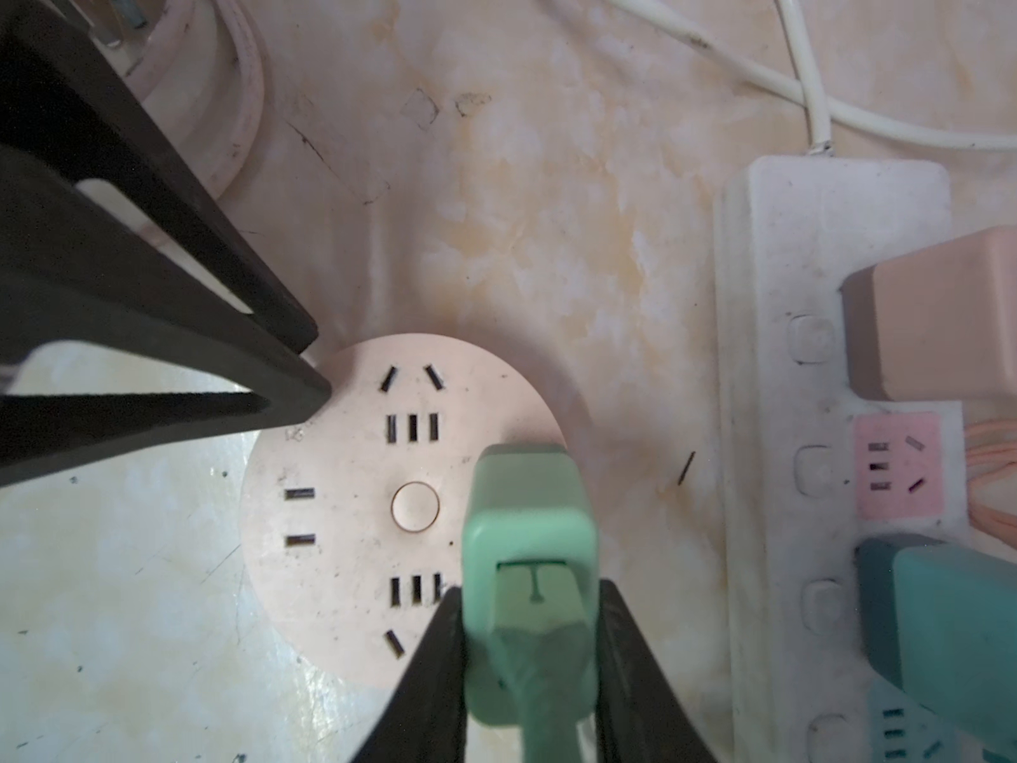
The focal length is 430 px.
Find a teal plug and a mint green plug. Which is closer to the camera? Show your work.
Teal plug: at (995, 628), depth ≈ 10.7 cm
Mint green plug: at (532, 528), depth ≈ 7.9 cm
Comparison: 7.9 < 10.7
Closer to the camera: mint green plug
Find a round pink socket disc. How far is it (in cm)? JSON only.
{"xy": [334, 528], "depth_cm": 12.7}
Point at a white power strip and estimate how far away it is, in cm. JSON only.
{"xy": [769, 264], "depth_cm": 14.5}
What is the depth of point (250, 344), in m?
0.10
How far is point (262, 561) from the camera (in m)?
0.12
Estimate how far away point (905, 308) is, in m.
0.12
